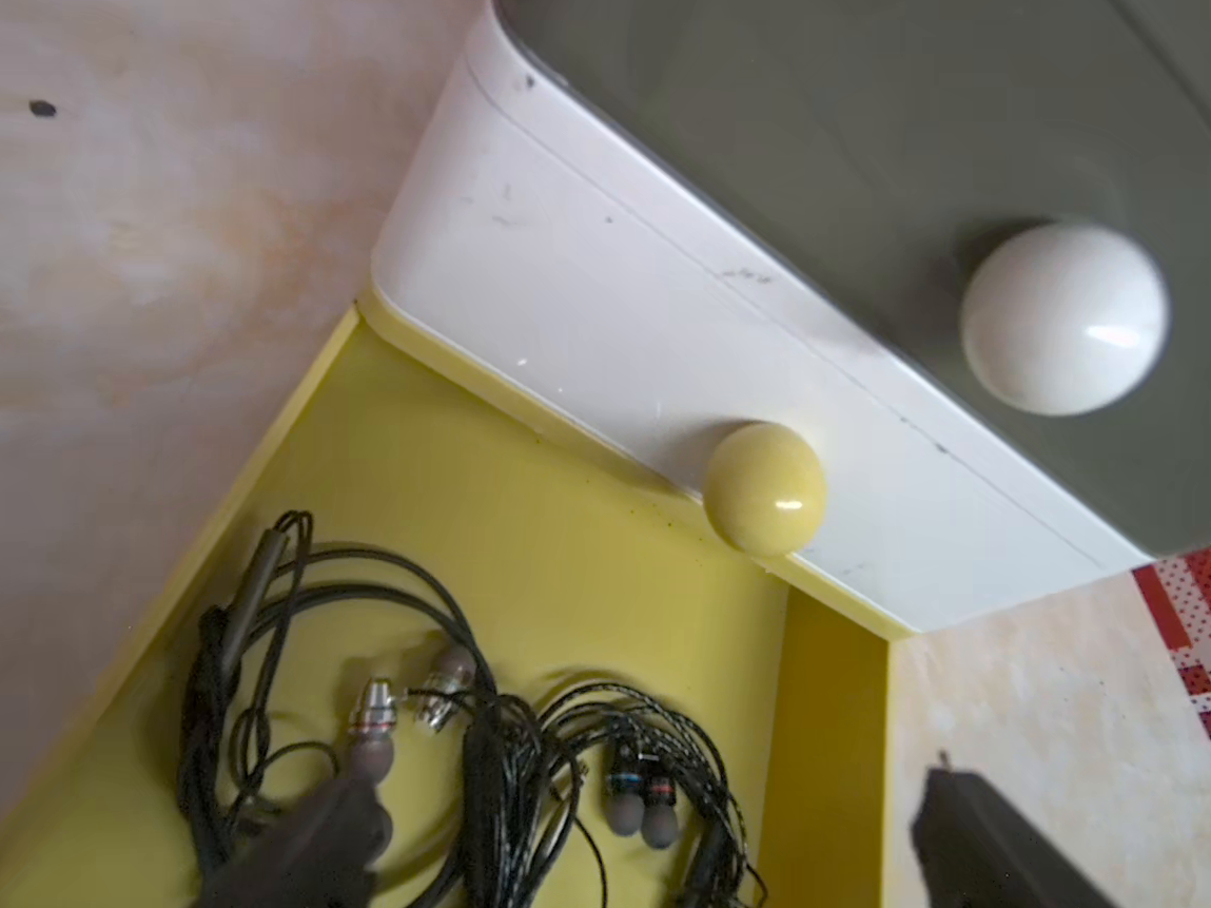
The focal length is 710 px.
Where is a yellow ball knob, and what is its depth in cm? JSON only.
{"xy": [765, 486], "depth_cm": 15.5}
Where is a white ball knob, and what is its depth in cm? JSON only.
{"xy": [1063, 320], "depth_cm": 10.8}
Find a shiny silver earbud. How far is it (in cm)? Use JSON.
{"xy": [373, 715], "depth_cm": 18.9}
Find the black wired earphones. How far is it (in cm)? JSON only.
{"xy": [554, 826], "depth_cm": 19.9}
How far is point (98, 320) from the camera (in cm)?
19.8
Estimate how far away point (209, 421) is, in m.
0.204
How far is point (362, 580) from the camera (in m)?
0.203
